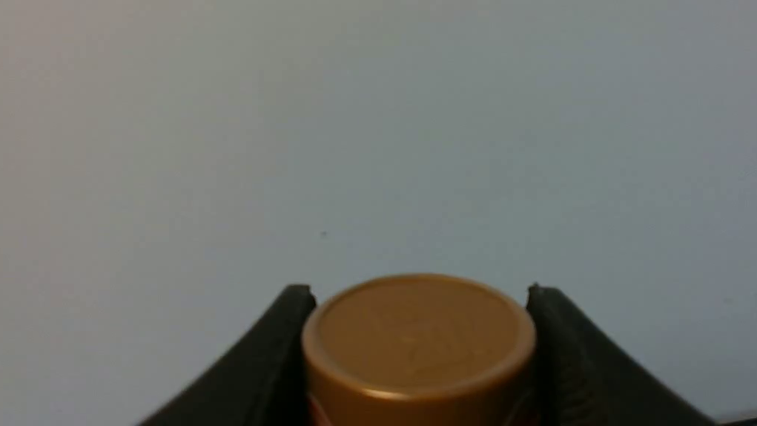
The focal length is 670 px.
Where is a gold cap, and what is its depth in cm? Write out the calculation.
Pixel: (417, 343)
Edge pixels: (303, 349), (534, 349)
Size in the image = 534 − 303 = 231 px
Actual size ≈ 3.2 cm
Distance = focal length × actual size / size in the image = 670 × 3.2 / 231 = 9.3 cm
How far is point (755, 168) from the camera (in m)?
0.363
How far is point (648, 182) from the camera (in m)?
0.353
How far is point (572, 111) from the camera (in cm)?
33.5
